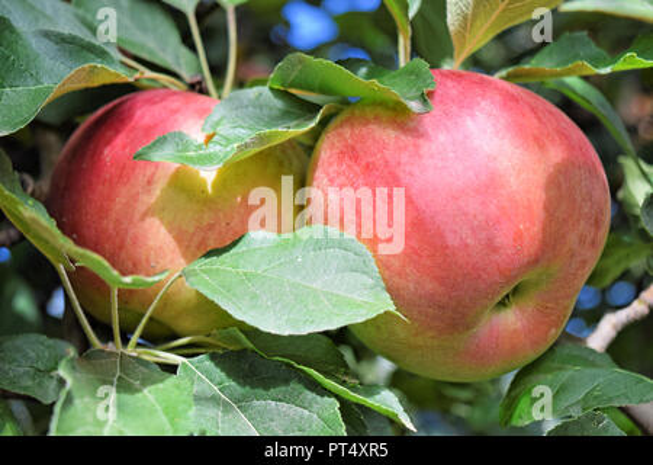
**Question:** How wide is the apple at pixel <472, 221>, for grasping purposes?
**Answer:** 7.8 cm

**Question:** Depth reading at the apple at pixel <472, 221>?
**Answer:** 26.3 cm

